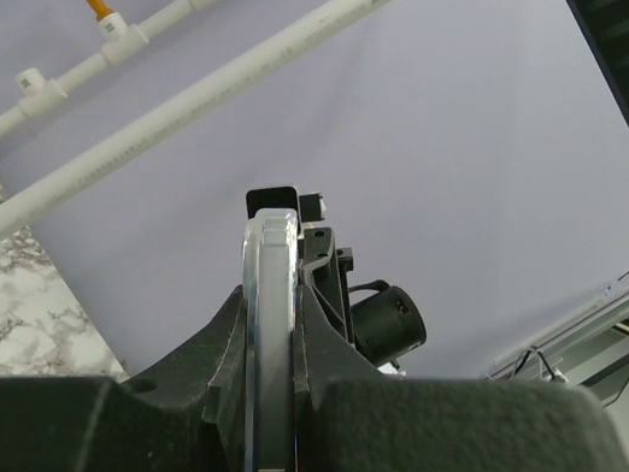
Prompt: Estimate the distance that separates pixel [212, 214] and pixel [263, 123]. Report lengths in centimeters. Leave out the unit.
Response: 17.5

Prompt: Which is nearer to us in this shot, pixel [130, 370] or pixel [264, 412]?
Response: pixel [264, 412]

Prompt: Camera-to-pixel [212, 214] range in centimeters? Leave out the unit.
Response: 79.6

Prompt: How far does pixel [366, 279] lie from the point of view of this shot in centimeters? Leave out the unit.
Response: 81.7

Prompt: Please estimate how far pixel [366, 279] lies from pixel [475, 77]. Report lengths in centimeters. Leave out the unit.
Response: 37.8

